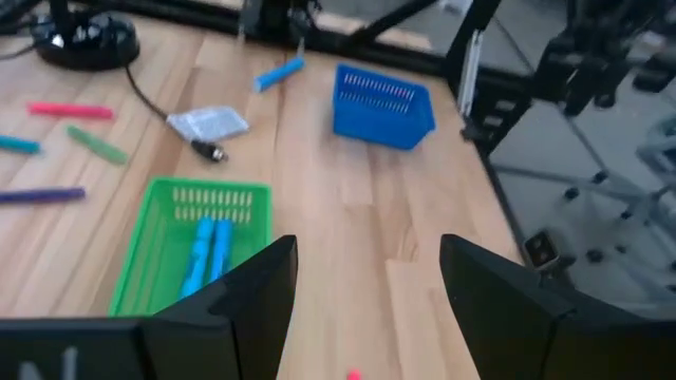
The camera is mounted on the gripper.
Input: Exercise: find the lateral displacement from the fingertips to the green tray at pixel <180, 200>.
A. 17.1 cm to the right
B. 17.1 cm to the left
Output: B
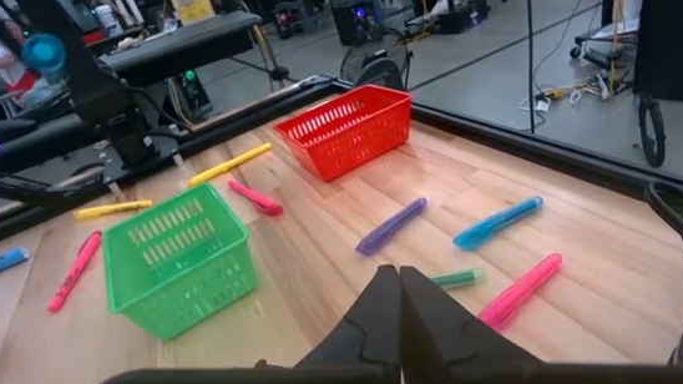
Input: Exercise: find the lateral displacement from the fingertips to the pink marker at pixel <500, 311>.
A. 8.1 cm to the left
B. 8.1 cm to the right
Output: B
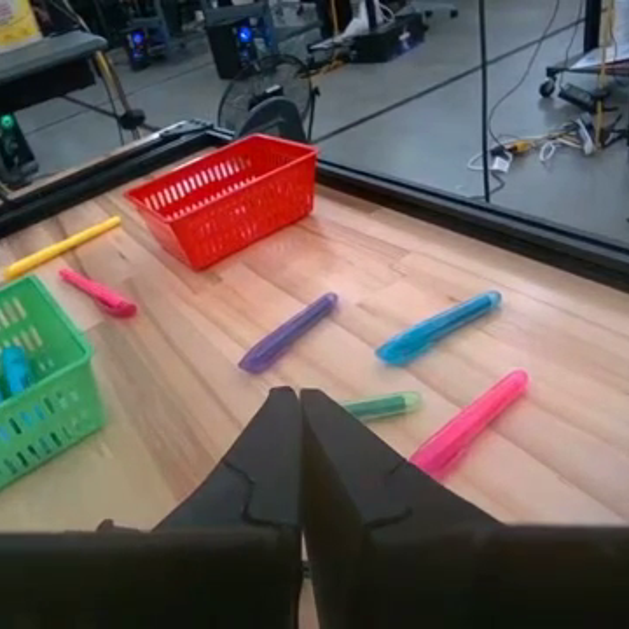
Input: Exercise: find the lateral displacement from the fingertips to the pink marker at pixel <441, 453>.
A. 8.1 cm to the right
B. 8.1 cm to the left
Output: A
